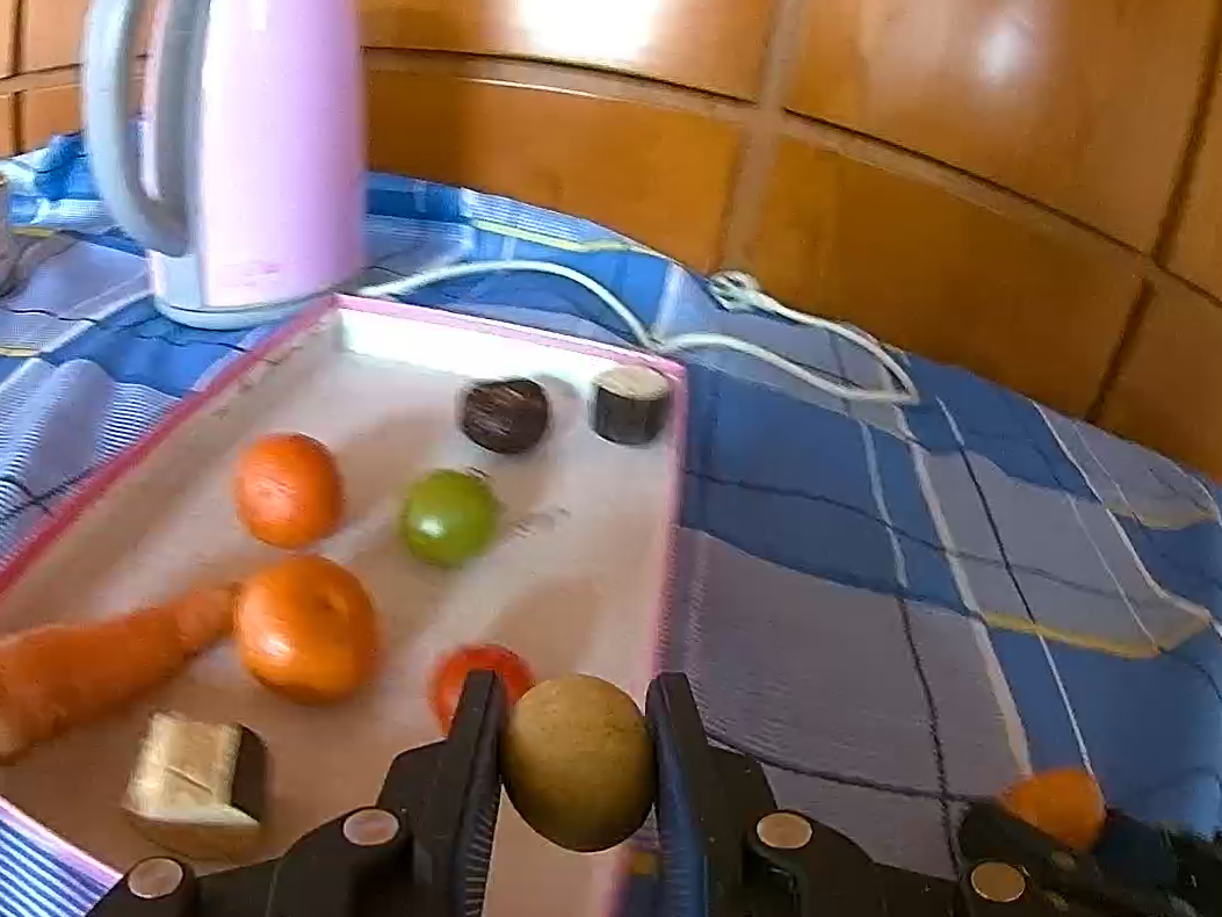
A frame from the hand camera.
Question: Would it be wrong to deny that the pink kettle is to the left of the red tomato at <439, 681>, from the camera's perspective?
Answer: yes

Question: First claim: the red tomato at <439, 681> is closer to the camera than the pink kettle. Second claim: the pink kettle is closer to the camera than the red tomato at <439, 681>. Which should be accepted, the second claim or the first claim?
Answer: the first claim

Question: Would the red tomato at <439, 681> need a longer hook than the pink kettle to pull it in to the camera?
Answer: no

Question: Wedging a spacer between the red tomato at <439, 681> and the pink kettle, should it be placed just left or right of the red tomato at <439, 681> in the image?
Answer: left

